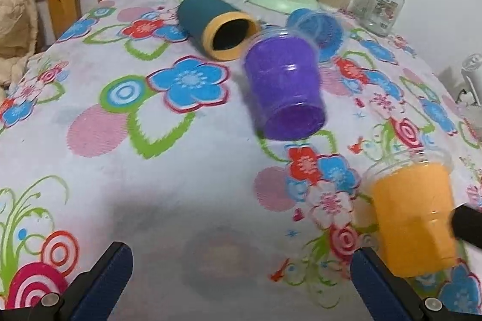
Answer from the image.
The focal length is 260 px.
The purple cup seen at (280, 60) has a width of 2.3in.
The range from the camera to the purple cup seen at (280, 60) is 7.7in.
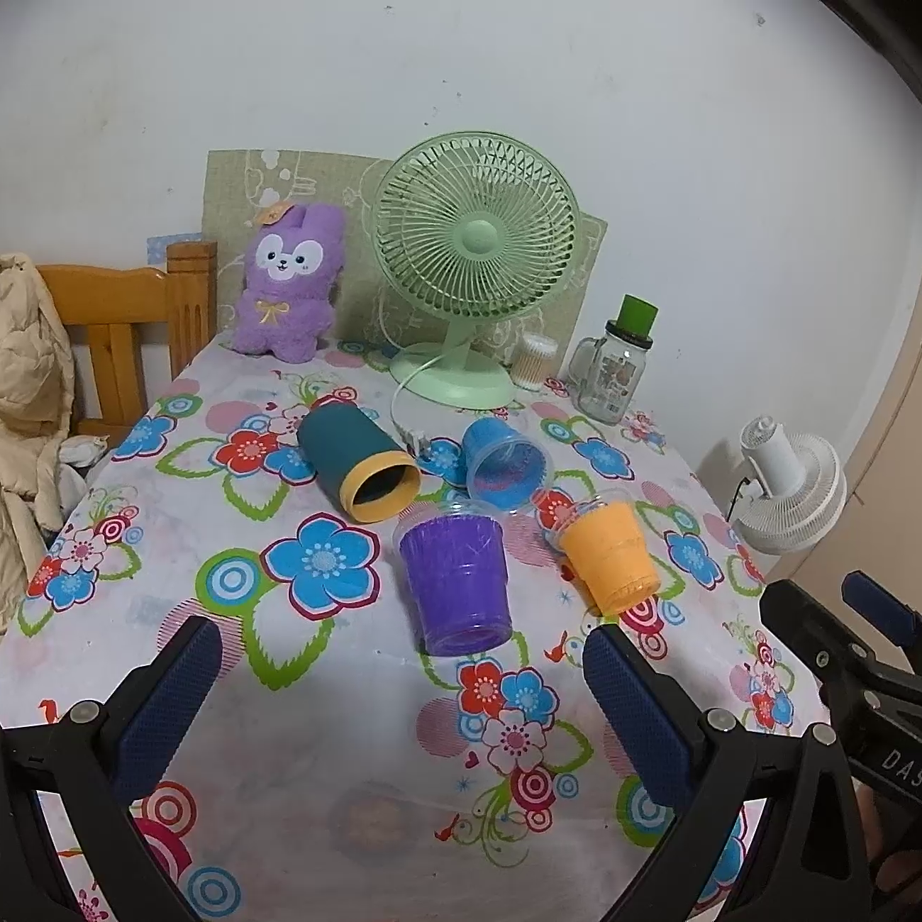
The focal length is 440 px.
The range from the camera to the purple cup seen at (451, 549) is 10.1in.
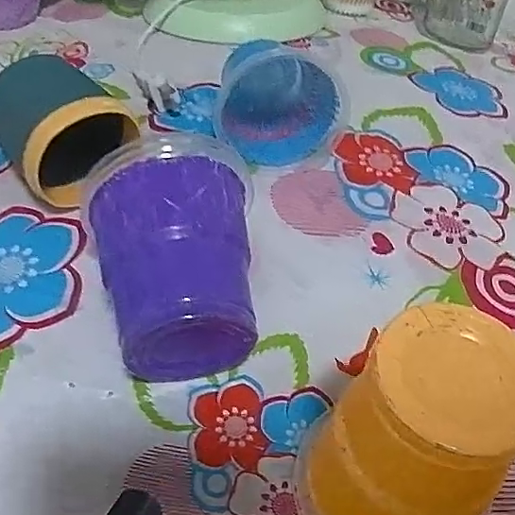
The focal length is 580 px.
The range from the camera to the orange cup seen at (402, 475) is 6.4in.
